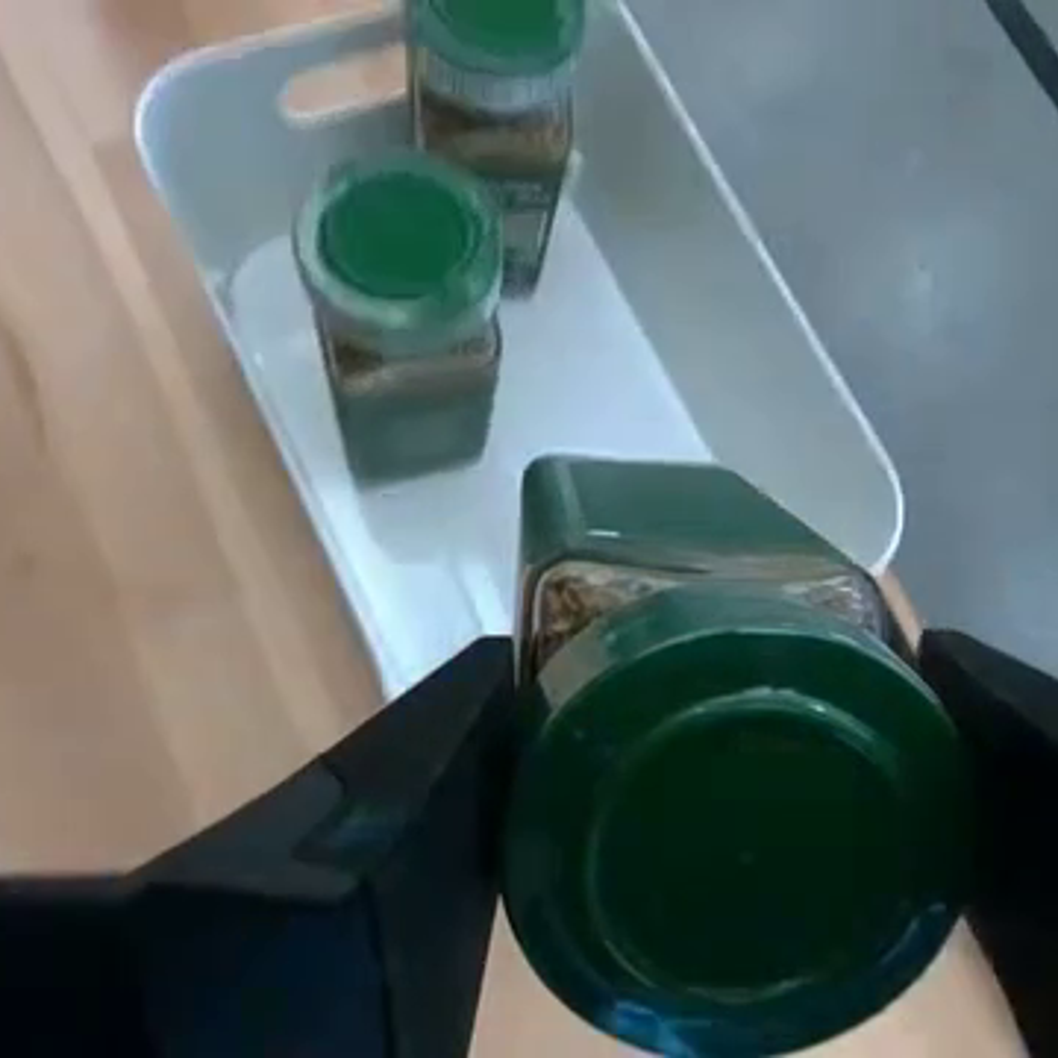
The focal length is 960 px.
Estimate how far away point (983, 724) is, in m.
0.088
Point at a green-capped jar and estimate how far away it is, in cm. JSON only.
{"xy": [739, 818], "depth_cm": 8.5}
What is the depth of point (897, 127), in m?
1.489
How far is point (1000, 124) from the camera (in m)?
1.533
